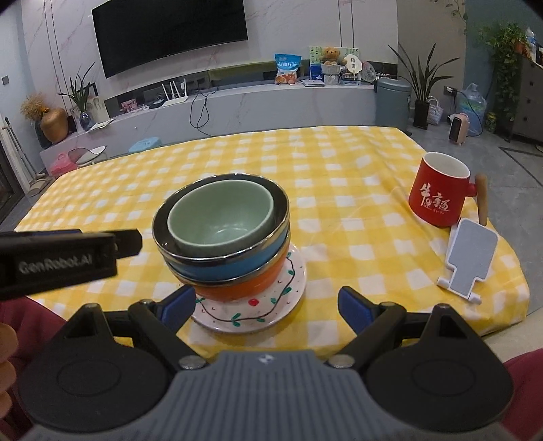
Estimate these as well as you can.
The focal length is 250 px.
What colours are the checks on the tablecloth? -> Yellow and white
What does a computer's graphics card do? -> It processes and produces the images that are shown on the screen.
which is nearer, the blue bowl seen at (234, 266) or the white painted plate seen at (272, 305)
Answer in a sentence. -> The blue bowl seen at (234, 266) and the white painted plate seen at (272, 305) differ in depth, and the closer of them is the blue bowl.
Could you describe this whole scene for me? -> A stack of nested bowls sits on a patterned plate on a table with a checked cloth, with a mug and a white rectangular item off to the right. Black gripper parts show in the foreground. Behind the table are a long counter, a dark screen on the wall and several plants.
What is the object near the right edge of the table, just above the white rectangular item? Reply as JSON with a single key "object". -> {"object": "mug"}
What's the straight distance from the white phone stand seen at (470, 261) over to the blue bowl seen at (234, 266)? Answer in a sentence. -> Taking depth into account, the white phone stand seen at (470, 261) and the blue bowl seen at (234, 266) are 0.289 m apart.
